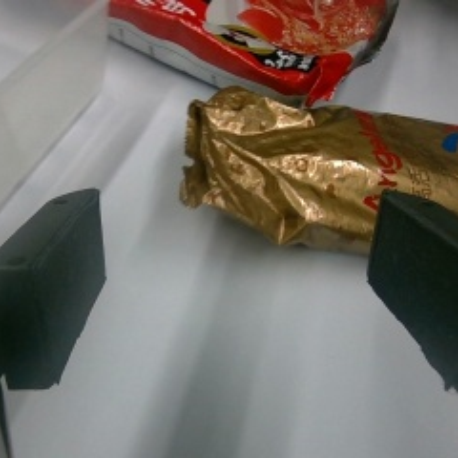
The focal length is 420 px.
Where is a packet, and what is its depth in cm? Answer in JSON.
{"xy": [275, 46], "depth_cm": 21.7}
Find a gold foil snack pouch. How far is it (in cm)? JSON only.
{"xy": [294, 166], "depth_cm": 16.3}
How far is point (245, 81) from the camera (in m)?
0.202
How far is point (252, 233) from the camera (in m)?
0.178
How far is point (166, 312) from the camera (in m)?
0.152
